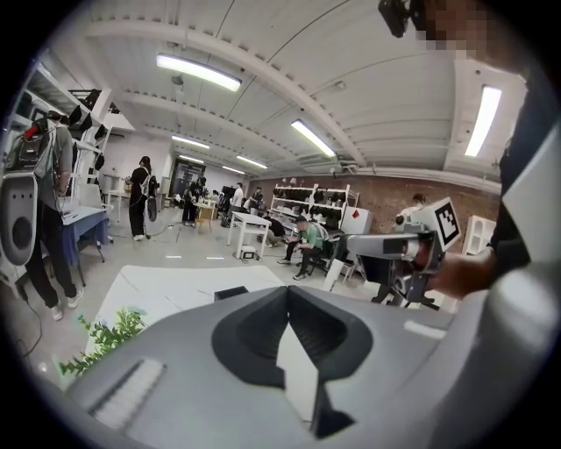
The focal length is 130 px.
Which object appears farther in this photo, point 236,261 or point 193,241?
point 193,241

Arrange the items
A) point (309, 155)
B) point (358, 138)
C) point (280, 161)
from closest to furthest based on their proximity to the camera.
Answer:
point (358, 138), point (309, 155), point (280, 161)

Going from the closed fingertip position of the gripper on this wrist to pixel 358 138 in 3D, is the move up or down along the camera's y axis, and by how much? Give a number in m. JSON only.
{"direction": "up", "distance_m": 1.786}

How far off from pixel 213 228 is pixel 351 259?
3.89 meters

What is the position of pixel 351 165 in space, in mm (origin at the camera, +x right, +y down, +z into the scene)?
(1768, -1451, 2955)

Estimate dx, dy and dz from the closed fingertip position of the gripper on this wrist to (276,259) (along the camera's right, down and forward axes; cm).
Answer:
(-12.3, 74.7, 272.5)

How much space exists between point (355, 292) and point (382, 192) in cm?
238.4

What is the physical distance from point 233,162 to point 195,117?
257.9cm

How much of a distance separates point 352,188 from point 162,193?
6357mm

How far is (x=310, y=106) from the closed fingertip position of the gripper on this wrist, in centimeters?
240.8

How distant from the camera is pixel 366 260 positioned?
0.19 metres

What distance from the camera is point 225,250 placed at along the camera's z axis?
8.483ft

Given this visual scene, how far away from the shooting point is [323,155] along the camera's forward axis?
11.408 ft

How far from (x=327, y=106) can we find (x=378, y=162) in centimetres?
212.2

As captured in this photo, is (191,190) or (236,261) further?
(191,190)

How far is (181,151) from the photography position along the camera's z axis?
170.43 inches

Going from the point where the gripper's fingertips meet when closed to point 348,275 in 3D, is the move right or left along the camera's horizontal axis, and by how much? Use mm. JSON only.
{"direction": "right", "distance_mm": 1427}

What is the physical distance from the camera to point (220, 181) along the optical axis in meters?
4.89

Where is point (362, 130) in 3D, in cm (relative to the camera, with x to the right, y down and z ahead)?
(150.3, -172.8, 193.9)

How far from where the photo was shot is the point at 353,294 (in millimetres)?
1953

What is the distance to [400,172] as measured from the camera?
2220mm

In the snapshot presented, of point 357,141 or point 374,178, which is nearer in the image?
point 357,141

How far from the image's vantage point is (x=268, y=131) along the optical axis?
290.2cm

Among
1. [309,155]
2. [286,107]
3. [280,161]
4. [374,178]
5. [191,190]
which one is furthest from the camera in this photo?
[280,161]

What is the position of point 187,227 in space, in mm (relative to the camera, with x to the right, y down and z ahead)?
(-2648, 136, 3239)

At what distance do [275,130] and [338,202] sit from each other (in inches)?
90.96

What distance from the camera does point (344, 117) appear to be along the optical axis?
1.79 m
